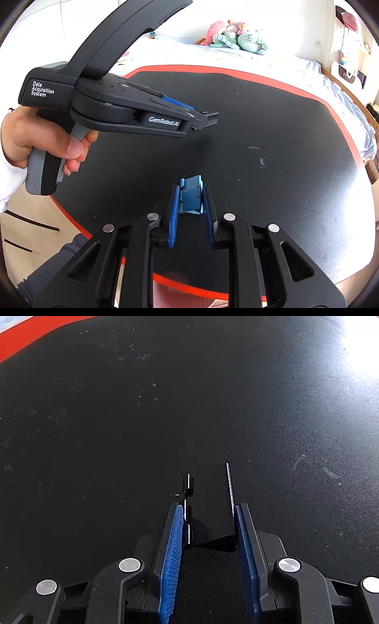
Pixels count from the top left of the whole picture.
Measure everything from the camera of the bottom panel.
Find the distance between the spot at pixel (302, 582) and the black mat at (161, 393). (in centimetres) 17.5cm.
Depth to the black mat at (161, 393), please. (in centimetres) 20.8cm.
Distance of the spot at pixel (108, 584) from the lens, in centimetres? 7.2cm.
